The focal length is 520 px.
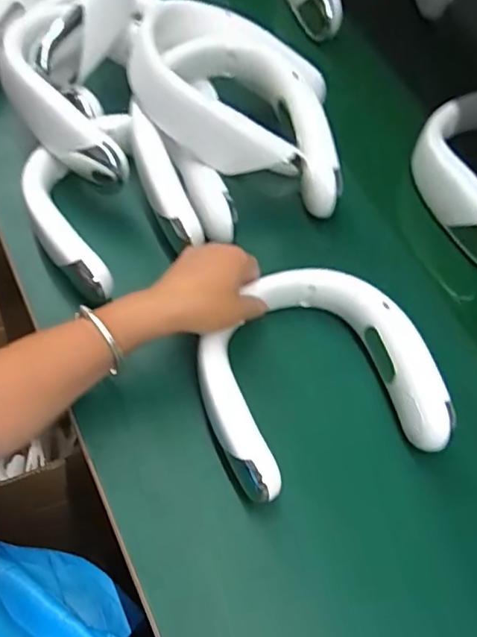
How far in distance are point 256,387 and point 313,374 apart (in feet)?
0.19

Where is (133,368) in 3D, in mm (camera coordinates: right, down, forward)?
(-106, 60, 516)

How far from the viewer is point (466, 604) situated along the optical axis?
431 millimetres

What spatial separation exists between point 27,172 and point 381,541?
50.9 cm

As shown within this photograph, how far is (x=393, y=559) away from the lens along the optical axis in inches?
18.35

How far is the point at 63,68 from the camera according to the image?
2.144 ft

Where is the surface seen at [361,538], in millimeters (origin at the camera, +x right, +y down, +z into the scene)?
(119, 220, 481)

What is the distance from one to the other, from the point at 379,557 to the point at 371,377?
0.566 feet

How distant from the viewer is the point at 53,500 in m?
0.77

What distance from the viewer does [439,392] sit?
1.533 feet

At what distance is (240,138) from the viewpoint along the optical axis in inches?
23.16

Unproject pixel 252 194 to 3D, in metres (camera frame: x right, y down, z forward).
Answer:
(0.007, -0.111, 0.642)

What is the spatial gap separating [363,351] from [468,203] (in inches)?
8.06

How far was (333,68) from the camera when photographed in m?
0.84

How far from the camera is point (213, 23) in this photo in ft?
2.15

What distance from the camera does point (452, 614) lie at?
1.409ft
